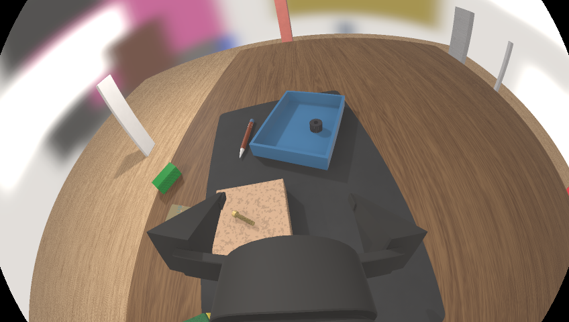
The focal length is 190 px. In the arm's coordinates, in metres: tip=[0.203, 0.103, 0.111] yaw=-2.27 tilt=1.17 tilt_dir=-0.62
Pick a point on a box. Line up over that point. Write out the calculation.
Box: at (255, 208)
Where the gripper would land if lowered vertically: (300, 239)
Offset right in the picture ≈ -0.056 m
Offset up in the picture ≈ 0.037 m
Picture right, in the arm's axes = (cos(yaw), sin(yaw)) = (cos(-2.27), sin(-2.27)) = (-0.644, -0.765)
Picture up, in the arm's axes = (-sin(yaw), cos(yaw)) = (0.765, -0.644)
Move = offset right × picture right + offset up × picture up = -0.056 × (-0.644, -0.765) + 0.037 × (0.765, -0.644) = (0.064, 0.019) m
Target = tip + move = (0.203, 0.103) + (0.064, 0.019) = (0.267, 0.122) m
Distance to move = √(0.064² + 0.019²) = 0.067 m
Lined up already (within 0.02 m)? 0.067 ≥ 0.02, so no
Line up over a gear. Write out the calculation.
Gear: at (316, 125)
Where the gripper would land if lowered vertically: (300, 239)
Offset right in the picture ≈ 0.043 m
Offset up in the picture ≈ 0.202 m
Picture right, in the arm's axes = (cos(yaw), sin(yaw)) = (cos(-2.27), sin(-2.27)) = (-0.644, -0.765)
Picture up, in the arm's axes = (-sin(yaw), cos(yaw)) = (0.765, -0.644)
Move = offset right × picture right + offset up × picture up = 0.043 × (-0.644, -0.765) + 0.202 × (0.765, -0.644) = (0.127, -0.163) m
Target = tip + move = (0.203, 0.103) + (0.127, -0.163) = (0.330, -0.060) m
Distance to move = √(0.127² + (-0.163)²) = 0.207 m
Lined up already (within 0.02 m)? 0.207 ≥ 0.02, so no
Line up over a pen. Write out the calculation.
Pen: at (246, 137)
Where the gripper would land if lowered vertically: (300, 239)
Offset right in the picture ≈ -0.097 m
Offset up in the picture ≈ 0.207 m
Picture right, in the arm's axes = (cos(yaw), sin(yaw)) = (cos(-2.27), sin(-2.27)) = (-0.644, -0.765)
Picture up, in the arm's axes = (-sin(yaw), cos(yaw)) = (0.765, -0.644)
Move = offset right × picture right + offset up × picture up = -0.097 × (-0.644, -0.765) + 0.207 × (0.765, -0.644) = (0.221, -0.059) m
Target = tip + move = (0.203, 0.103) + (0.221, -0.059) = (0.424, 0.044) m
Distance to move = √(0.221² + (-0.059)²) = 0.229 m
Lined up already (within 0.02 m)? 0.229 ≥ 0.02, so no
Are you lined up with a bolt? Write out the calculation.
Bolt: at (242, 217)
Where the gripper would land if lowered vertically: (300, 239)
Offset right in the picture ≈ -0.070 m
Offset up in the picture ≈ 0.021 m
Picture right, in the arm's axes = (cos(yaw), sin(yaw)) = (cos(-2.27), sin(-2.27)) = (-0.644, -0.765)
Picture up, in the arm's axes = (-sin(yaw), cos(yaw)) = (0.765, -0.644)
Move = offset right × picture right + offset up × picture up = -0.070 × (-0.644, -0.765) + 0.021 × (0.765, -0.644) = (0.061, 0.040) m
Target = tip + move = (0.203, 0.103) + (0.061, 0.040) = (0.264, 0.143) m
Distance to move = √(0.061² + 0.040²) = 0.073 m
Lined up (within 0.02 m)? 0.073 ≥ 0.02, so no
